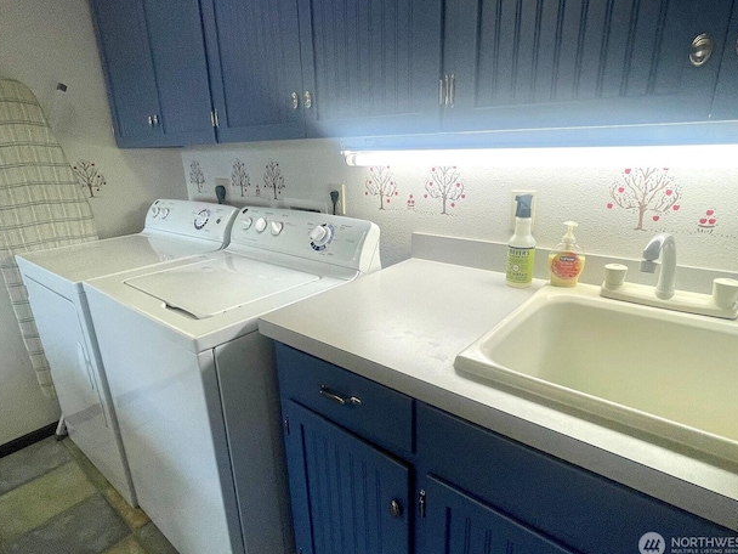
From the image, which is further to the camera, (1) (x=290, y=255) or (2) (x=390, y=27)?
(1) (x=290, y=255)

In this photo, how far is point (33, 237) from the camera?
1.89m

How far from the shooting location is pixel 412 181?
1.45 meters

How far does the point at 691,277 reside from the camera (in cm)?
100

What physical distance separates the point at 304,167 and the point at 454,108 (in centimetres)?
96

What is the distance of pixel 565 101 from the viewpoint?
2.61 ft

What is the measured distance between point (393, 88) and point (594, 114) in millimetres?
487

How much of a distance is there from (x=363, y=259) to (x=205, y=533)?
0.98 meters

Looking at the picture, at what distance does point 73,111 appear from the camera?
6.57 feet

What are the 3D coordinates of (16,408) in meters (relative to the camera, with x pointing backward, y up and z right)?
(-2.07, -0.65, -1.75)

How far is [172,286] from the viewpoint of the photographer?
1.33 meters

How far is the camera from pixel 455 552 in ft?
2.67

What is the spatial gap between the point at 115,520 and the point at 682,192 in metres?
2.27

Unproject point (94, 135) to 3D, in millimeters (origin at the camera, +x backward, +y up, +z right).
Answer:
(-2088, 715, -1389)

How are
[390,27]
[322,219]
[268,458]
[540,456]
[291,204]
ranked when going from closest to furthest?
[540,456] → [390,27] → [268,458] → [322,219] → [291,204]

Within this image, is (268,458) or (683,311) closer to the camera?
(683,311)

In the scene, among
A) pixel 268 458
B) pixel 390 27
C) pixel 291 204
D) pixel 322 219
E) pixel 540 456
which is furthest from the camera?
pixel 291 204

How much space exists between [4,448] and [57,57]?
1.91 m

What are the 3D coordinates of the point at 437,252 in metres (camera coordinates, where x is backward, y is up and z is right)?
(-1.43, 0.09, 0.24)

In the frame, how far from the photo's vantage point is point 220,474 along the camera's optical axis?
1.11 metres

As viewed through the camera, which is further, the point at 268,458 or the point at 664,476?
the point at 268,458

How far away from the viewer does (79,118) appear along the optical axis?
2.03 metres

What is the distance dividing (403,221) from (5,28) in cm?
191
